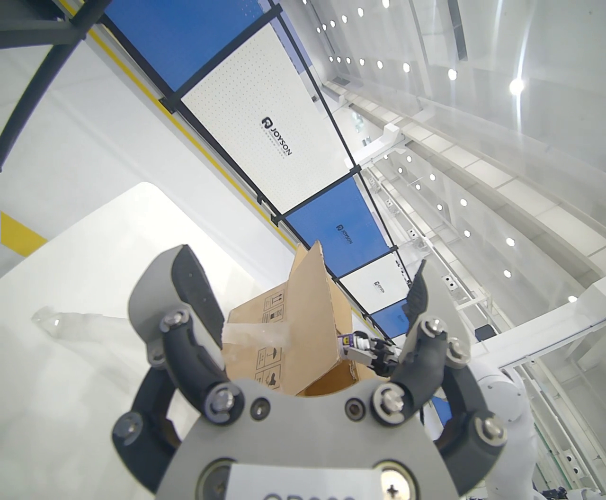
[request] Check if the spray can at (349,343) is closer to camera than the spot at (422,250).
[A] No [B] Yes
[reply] B
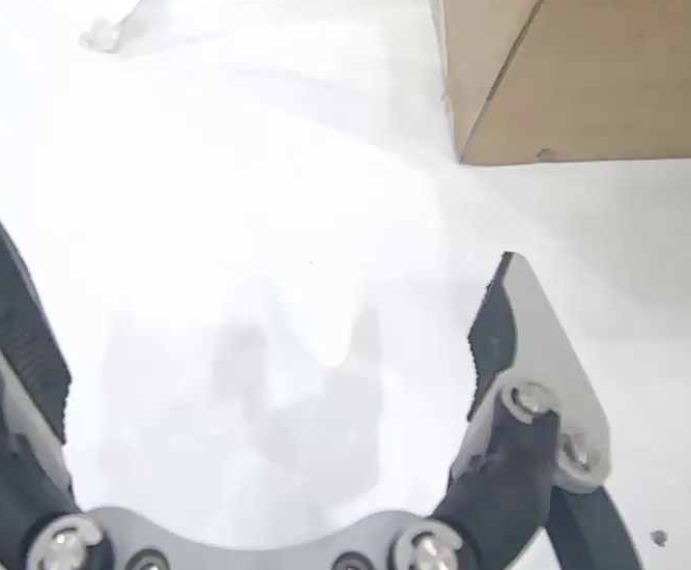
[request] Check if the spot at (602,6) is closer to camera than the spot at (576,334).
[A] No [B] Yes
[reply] B
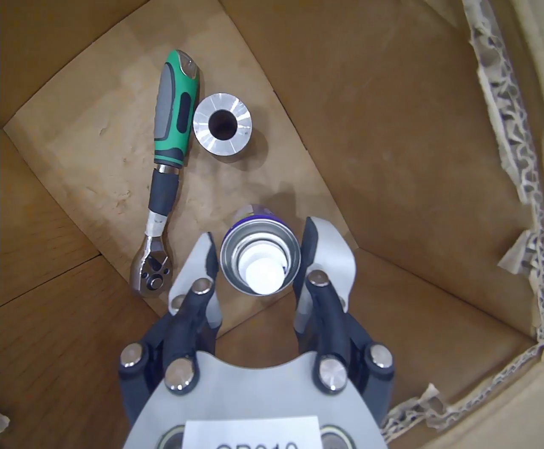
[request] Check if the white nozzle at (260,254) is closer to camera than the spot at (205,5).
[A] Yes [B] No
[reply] A
